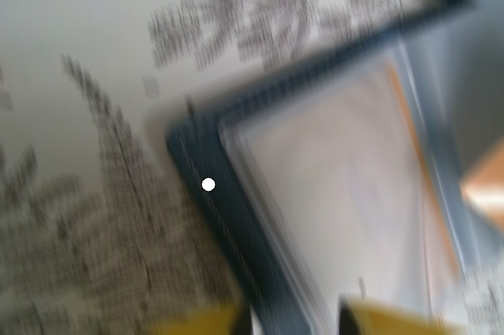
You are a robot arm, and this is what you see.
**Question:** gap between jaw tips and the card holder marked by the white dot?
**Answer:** 4.1 centimeters

